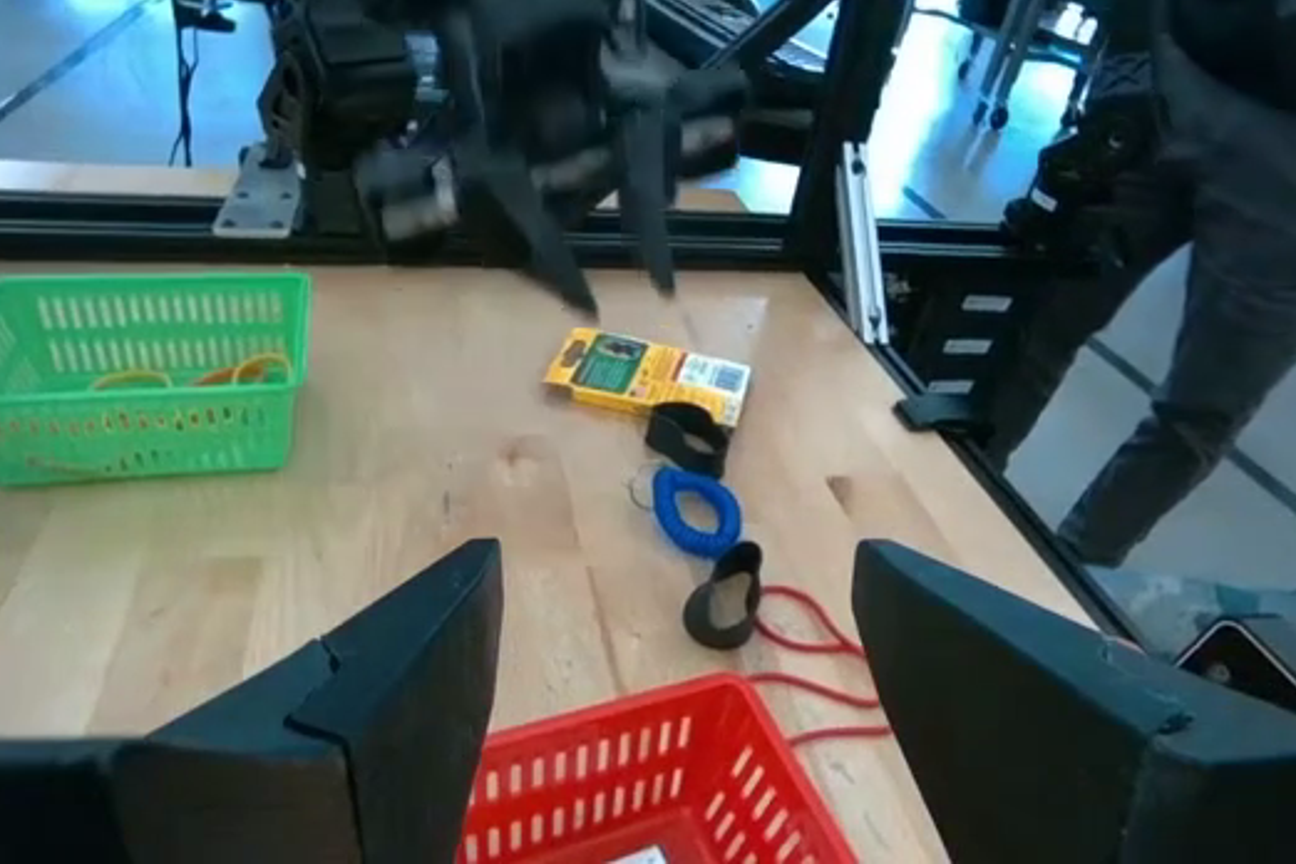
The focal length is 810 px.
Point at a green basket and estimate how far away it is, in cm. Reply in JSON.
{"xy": [58, 331], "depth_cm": 41.8}
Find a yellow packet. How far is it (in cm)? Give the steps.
Pixel: (619, 371)
Opposite edges: (554, 358), (743, 401)
Apparent size = sqrt((743 - 554)**2 + (401 - 358)**2) = 194 px
Physical size ~ 11.5 cm
Distance from the camera = focal length * physical size / apparent size = 810 * 11.5 / 194 = 48.0 cm
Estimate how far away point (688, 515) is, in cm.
40.2
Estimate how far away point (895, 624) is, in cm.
9.4
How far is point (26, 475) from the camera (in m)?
0.357
